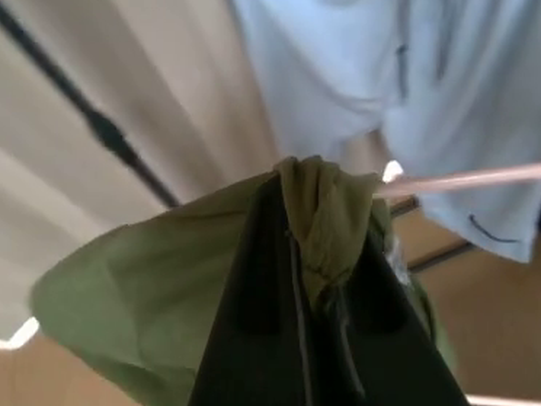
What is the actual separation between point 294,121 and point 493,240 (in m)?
0.455

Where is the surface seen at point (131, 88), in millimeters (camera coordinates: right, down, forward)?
(-230, -189, 785)

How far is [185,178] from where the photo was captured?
1.015 m

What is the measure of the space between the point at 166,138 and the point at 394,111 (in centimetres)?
43.2

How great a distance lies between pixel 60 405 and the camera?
1.336m

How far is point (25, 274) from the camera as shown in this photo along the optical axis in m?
1.115

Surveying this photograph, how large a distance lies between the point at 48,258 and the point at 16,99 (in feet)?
1.621

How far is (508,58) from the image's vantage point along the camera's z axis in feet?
1.770

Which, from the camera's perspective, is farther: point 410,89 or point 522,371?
point 522,371

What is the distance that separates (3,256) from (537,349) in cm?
120.6

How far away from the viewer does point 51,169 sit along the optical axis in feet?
2.724

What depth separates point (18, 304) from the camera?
4.061 feet

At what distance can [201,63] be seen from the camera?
798mm

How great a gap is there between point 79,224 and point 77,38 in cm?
46.4

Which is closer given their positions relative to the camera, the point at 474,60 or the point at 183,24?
the point at 474,60

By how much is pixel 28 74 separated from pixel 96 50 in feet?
0.399

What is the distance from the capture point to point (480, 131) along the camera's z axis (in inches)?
26.75

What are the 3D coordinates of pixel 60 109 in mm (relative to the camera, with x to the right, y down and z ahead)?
(-355, -157, 799)

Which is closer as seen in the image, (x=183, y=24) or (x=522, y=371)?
(x=183, y=24)

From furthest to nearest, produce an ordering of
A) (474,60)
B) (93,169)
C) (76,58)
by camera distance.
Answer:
1. (93,169)
2. (76,58)
3. (474,60)

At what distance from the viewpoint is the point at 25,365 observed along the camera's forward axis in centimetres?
140.9

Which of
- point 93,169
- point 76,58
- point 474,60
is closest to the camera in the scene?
point 474,60

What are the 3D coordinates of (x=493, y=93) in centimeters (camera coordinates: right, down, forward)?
(27.6, -13.5, 59.8)
